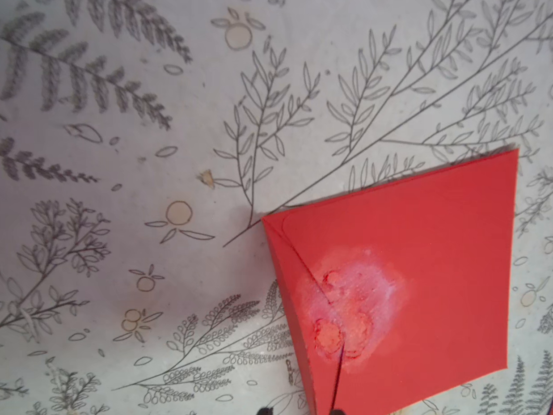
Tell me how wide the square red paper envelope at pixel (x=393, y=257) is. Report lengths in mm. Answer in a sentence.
The square red paper envelope at pixel (x=393, y=257) measures 106 mm across.
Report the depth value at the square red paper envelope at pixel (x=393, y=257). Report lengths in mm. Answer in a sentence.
The range from the camera to the square red paper envelope at pixel (x=393, y=257) is 124 mm.
